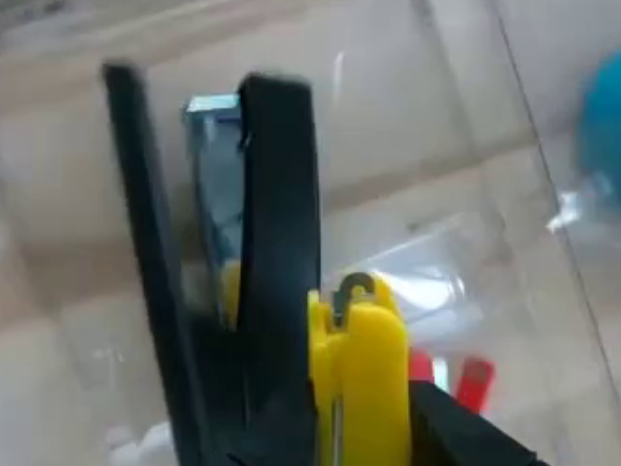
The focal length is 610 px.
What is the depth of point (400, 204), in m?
0.20
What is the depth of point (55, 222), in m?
0.18
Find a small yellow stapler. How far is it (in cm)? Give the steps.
Position in the image: (355, 438)
Endpoints: (317, 410), (409, 410)
Apparent span = 409 - 317 = 92 px
True span ~ 1.4 cm
Distance from the camera = focal length * true span / apparent span = 610 * 1.4 / 92 = 9.3 cm
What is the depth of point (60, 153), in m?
0.18
